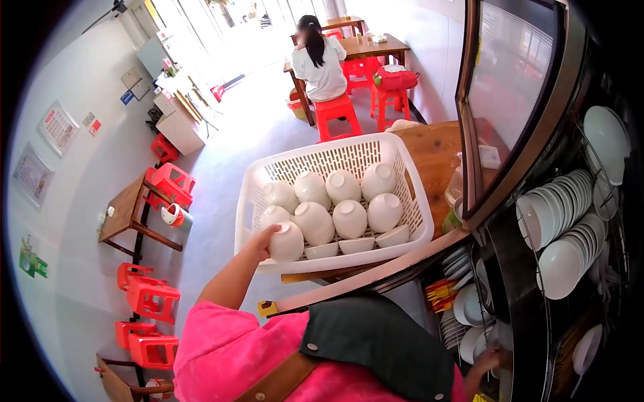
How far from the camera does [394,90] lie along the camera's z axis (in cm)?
144.9

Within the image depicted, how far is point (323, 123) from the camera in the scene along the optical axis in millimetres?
1628

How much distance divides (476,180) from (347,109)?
1.390 metres

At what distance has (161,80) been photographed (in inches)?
70.09

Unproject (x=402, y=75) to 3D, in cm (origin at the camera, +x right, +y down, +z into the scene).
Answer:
(62.9, -103.8, 133.6)

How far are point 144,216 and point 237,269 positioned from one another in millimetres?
3193

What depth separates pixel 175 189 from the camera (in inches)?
76.80

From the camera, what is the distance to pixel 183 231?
191.9 centimetres

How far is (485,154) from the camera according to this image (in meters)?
0.681

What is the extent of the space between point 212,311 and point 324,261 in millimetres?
315

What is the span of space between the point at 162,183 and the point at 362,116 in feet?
8.266

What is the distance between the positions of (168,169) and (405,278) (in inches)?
96.55

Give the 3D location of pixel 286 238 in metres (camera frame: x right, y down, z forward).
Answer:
(-0.103, 0.093, 0.552)

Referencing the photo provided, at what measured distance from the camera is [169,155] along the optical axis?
8.866 feet

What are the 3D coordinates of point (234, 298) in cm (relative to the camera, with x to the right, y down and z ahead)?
(-19.2, 20.2, 38.0)

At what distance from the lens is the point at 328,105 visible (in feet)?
5.135

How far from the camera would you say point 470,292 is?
1.884 feet
